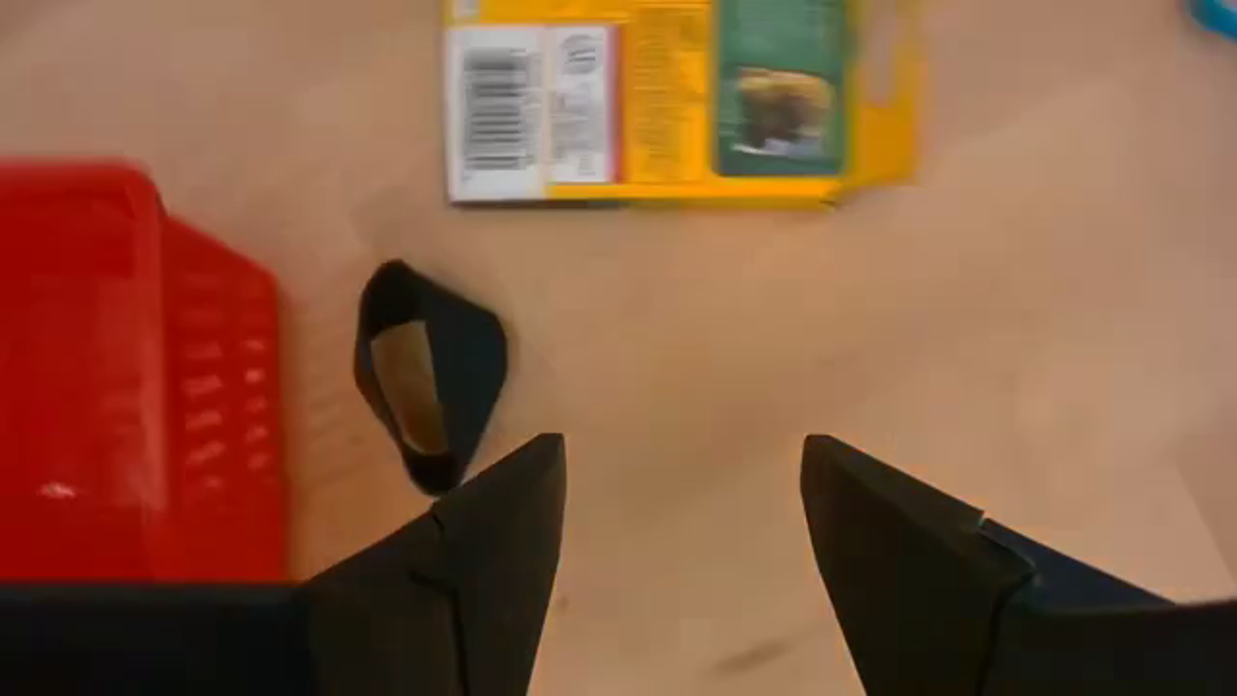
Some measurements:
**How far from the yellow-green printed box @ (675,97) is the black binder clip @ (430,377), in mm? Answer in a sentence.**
They're about 94 millimetres apart.

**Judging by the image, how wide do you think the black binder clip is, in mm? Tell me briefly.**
roughly 38 millimetres

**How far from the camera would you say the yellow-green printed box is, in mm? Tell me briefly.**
About 152 millimetres.

